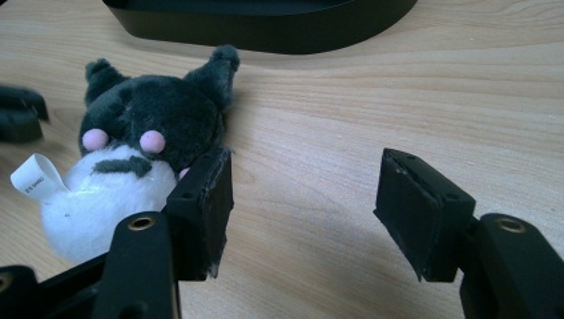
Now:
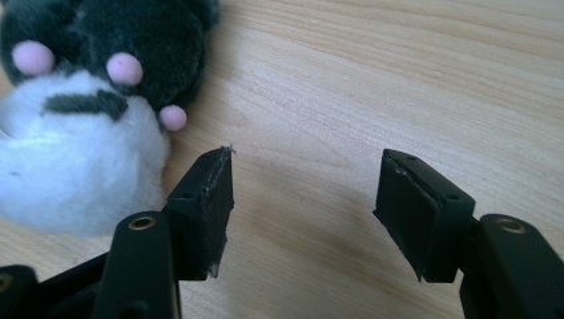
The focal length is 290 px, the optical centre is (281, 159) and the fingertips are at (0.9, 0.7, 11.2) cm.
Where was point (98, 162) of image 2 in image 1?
[122, 206]
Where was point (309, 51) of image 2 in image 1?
[307, 118]
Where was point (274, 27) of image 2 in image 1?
[279, 103]
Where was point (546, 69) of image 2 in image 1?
[536, 108]
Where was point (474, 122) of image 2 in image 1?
[466, 163]
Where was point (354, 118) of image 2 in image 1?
[347, 169]
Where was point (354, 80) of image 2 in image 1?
[347, 137]
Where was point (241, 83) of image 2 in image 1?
[251, 148]
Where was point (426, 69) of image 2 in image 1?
[413, 121]
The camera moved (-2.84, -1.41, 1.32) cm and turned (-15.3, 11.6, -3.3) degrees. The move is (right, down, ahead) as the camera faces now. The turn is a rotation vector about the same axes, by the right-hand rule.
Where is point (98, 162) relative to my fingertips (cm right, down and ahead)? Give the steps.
Match in image 1: (122, 206)
Lens distortion: small
Without the rotation = (122, 206) rotated by (15.3, -11.6, 3.3) degrees = (35, 117)
Disparity in x = 35 - 98 = -63 px
Pixels from centre = 35 - 281 = -246 px
Depth = (focal length * move right - pixels from centre * move ahead) / disparity = (290 * (-2.84) - (-246) * 1.32) / (-63) = (-823.6 - (-324.72)) / (-63) = -498.88 / (-63) = 7.9 cm
Right of the camera = (x - centre x) * depth / focal length = (98 - 281) * 7.9 / 290 = -5.0 cm
Down from the camera = (y - centre y) * depth / focal length = (162 - 159) * 7.9 / 290 = 0.1 cm
From the fingertips = (right, down, depth) - fingertips = (-5.0, 0.1, 7.9) - (0.9, 0.7, 11.2) = (-5.9, -0.6, -3.3) cm
Between the fingers? no
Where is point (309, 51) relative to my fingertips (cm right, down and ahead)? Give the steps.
Match in image 1: (307, 118)
Lens distortion: small
Without the rotation = (307, 118) rotated by (15.3, -11.6, 3.3) degrees = (252, 33)
Disparity in x = 252 - 309 = -57 px
Pixels from centre = 252 - 281 = -29 px
Depth = (focal length * move right - pixels from centre * move ahead) / disparity = (290 * (-2.84) - (-29) * 1.32) / (-57) = (-823.6 - (-38.28)) / (-57) = -785.32 / (-57) = 13.8 cm
Right of the camera = (x - centre x) * depth / focal length = (309 - 281) * 13.8 / 290 = 1.3 cm
Down from the camera = (y - centre y) * depth / focal length = (51 - 159) * 13.8 / 290 = -5.1 cm
From the fingertips = (right, down, depth) - fingertips = (1.3, -5.1, 13.8) - (0.9, 0.7, 11.2) = (0.4, -5.8, 2.6) cm
Between the fingers? no
